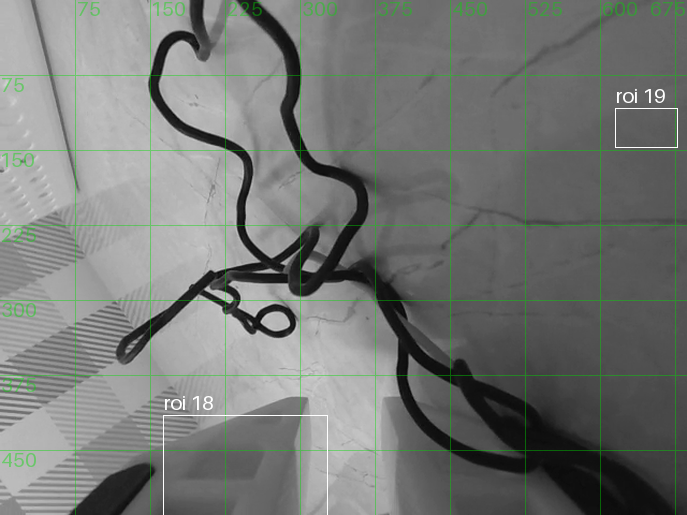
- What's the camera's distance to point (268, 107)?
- Approximately 77 mm
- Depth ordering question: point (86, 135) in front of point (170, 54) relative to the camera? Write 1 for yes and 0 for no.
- 0
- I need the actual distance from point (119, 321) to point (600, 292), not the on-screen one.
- Approximately 776 mm
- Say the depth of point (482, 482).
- Approximately 59 mm
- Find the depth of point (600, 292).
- Approximately 47 mm
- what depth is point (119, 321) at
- Approximately 705 mm
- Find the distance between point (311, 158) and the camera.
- Approximately 70 mm
